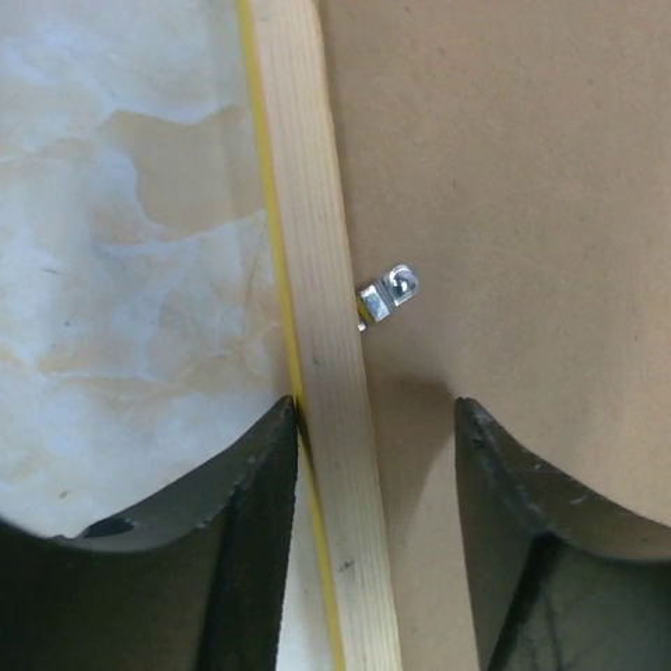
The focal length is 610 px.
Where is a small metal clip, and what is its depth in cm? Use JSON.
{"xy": [392, 290], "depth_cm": 15.2}
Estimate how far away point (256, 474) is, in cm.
9.6
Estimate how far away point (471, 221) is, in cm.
15.7
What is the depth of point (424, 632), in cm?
17.1
